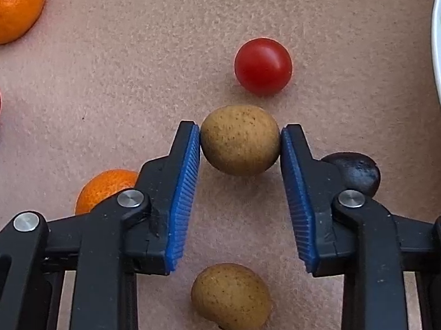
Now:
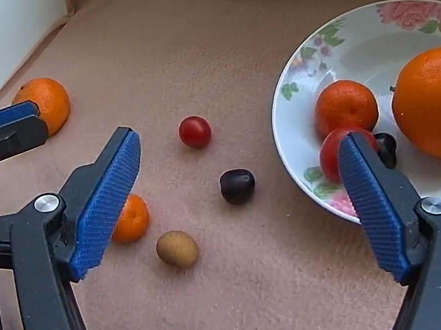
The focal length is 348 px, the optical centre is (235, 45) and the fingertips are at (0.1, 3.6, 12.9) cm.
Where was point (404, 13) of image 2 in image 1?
out of view
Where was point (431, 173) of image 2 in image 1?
out of view
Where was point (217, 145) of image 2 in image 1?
[298, 94]
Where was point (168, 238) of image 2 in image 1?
[214, 278]
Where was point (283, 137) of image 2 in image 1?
out of view
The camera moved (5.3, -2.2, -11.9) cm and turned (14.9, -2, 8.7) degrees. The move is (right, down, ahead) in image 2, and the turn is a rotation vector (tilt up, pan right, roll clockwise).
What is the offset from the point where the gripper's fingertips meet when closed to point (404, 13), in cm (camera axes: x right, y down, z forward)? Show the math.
Same point in image 1: out of view, so can't triangulate
Depth ≈ 24.9 cm
Right of the camera ≈ 13.2 cm
Down from the camera ≈ -2.5 cm
From the fingertips = (right, down, depth) − fingertips = (13.2, -2.5, 24.9) − (0.1, 3.6, 12.9) = (13.1, -6.1, 12.0) cm
Is that point where the fingertips would close? no
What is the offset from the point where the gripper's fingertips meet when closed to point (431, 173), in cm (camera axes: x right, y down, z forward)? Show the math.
Same point in image 1: out of view, so can't triangulate
Depth ≈ 17.1 cm
Right of the camera ≈ 11.5 cm
Down from the camera ≈ 7.5 cm
From the fingertips = (right, down, depth) − fingertips = (11.5, 7.5, 17.1) − (0.1, 3.6, 12.9) = (11.4, 3.9, 4.2) cm
Is that point where the fingertips would close? no
